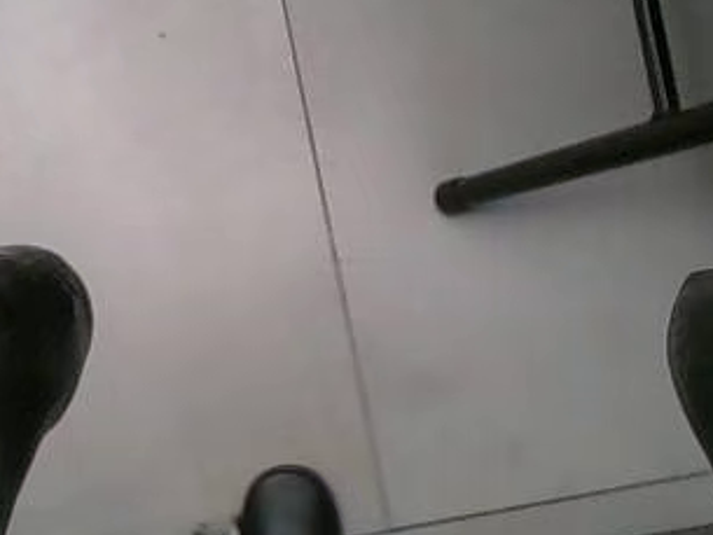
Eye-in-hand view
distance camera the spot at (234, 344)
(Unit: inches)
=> approx. 25.9 inches
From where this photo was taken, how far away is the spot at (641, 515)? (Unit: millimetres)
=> approx. 666 millimetres
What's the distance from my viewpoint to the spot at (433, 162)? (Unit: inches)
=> approx. 26.3 inches
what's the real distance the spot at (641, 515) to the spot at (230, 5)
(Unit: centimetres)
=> approx. 45.4 centimetres
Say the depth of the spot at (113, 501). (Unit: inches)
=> approx. 25.7 inches
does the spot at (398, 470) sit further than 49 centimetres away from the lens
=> yes
